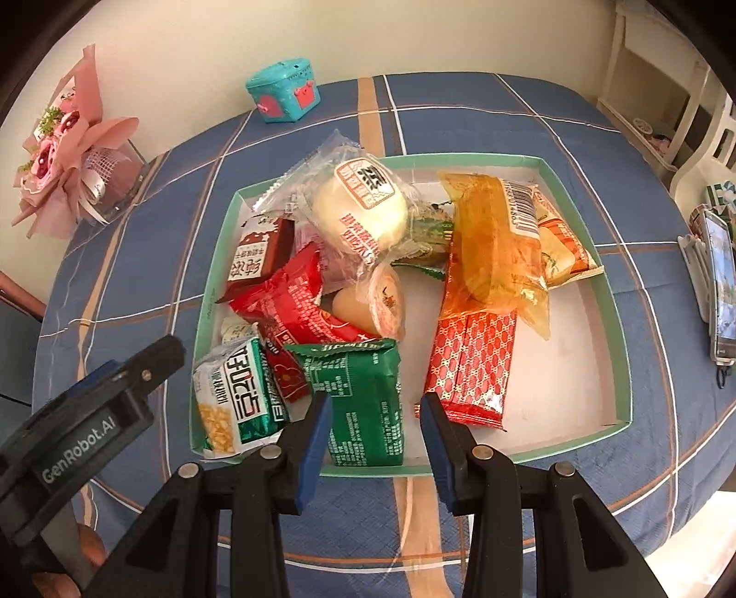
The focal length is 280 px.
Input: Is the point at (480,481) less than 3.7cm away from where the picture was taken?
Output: no
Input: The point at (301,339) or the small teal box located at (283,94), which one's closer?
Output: the point at (301,339)
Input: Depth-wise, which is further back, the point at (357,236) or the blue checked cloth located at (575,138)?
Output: the blue checked cloth located at (575,138)
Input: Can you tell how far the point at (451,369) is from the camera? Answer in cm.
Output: 14.8cm
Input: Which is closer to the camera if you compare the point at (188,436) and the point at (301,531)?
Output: the point at (301,531)
